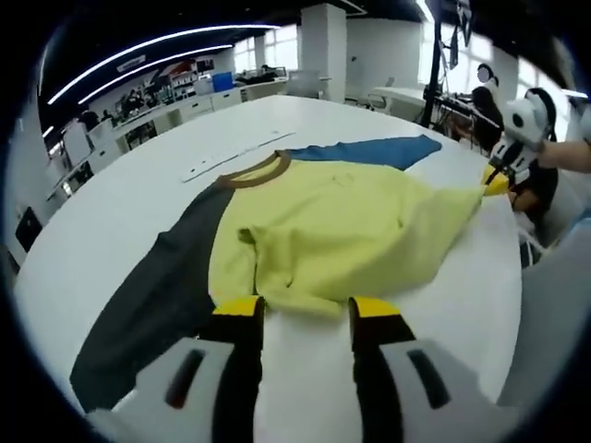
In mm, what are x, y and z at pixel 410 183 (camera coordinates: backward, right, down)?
(-279, 173, -54)

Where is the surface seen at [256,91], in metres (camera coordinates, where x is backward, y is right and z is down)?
(-2.229, -0.657, -1.724)

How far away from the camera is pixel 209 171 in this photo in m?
0.335

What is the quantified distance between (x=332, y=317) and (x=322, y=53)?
4433 millimetres

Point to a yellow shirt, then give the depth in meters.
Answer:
(342, 221), 0.228 meters

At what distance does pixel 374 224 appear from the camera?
0.223 m

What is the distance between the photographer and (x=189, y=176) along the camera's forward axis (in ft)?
1.053

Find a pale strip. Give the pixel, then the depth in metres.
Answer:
(235,152), 0.379 metres

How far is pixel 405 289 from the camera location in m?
0.162

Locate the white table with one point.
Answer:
(111, 203)

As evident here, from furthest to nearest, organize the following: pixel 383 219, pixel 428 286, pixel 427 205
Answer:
pixel 383 219 > pixel 427 205 > pixel 428 286

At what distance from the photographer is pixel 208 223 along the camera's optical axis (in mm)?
232

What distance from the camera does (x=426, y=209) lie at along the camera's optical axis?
7.53 inches

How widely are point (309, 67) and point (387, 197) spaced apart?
4.450 m

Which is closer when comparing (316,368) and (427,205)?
(316,368)

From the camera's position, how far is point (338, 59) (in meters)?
3.102

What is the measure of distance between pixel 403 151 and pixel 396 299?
0.345m

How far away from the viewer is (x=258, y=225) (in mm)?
229

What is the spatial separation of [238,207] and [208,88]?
105.15 inches

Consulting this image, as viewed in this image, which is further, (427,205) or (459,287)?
(427,205)
